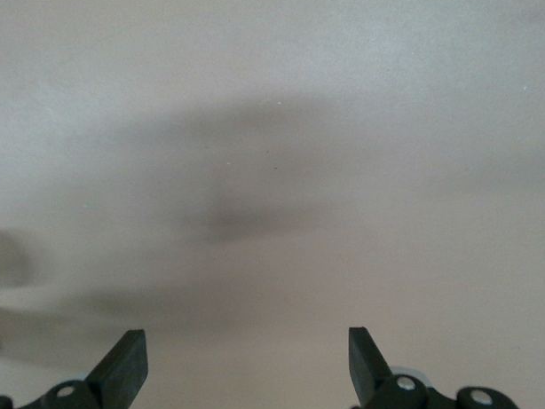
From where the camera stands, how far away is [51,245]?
436 mm

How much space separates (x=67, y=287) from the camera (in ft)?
1.49

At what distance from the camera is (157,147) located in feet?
1.24

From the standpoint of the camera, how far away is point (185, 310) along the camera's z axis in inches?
17.49

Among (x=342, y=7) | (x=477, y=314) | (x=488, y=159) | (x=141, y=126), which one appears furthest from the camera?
(x=477, y=314)

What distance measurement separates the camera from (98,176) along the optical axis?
0.40 metres

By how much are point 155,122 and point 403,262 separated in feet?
1.03

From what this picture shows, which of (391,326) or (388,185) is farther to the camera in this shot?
(391,326)

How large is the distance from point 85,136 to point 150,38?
13.1 cm

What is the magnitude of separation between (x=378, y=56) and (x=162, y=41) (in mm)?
211

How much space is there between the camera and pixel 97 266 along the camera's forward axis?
43.8 cm

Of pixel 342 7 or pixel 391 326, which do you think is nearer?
pixel 342 7

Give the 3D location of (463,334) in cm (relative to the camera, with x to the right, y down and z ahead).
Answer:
(23.0, 15.6, 40.8)

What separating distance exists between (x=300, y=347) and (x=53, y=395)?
37.9 cm

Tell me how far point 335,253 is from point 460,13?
0.26m

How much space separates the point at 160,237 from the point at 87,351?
228 mm

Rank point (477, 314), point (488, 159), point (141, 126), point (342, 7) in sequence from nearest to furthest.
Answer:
point (342, 7), point (488, 159), point (141, 126), point (477, 314)

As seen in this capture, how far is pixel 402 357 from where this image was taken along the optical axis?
1.406 feet

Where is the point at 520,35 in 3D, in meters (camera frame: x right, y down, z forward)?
(0.220, -0.150, 0.304)

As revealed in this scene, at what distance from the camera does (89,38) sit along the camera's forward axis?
34.8 cm

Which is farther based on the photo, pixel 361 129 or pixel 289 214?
pixel 289 214

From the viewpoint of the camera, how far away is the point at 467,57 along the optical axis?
0.31m

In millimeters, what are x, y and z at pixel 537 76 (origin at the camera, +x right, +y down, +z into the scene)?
(242, -117, 313)
